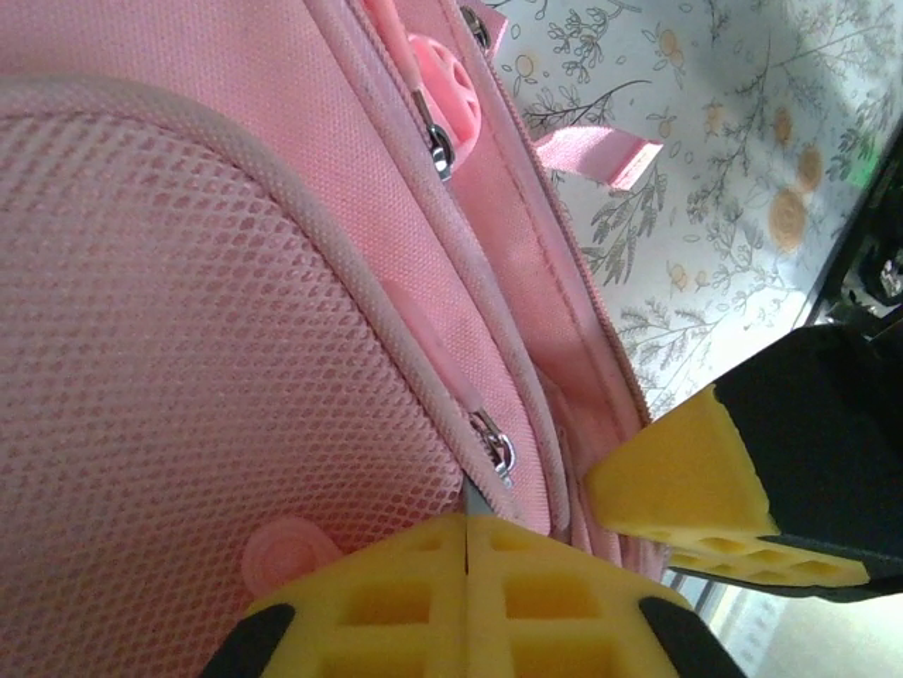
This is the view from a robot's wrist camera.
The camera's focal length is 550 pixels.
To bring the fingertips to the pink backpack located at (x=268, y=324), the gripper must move three centimetres left, four centimetres up and zero centimetres forward.
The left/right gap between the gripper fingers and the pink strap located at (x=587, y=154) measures five centimetres right.
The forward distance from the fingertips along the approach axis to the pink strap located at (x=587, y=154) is seventeen centimetres.
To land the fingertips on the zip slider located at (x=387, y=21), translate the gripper two centimetres left, eight centimetres up and six centimetres forward.
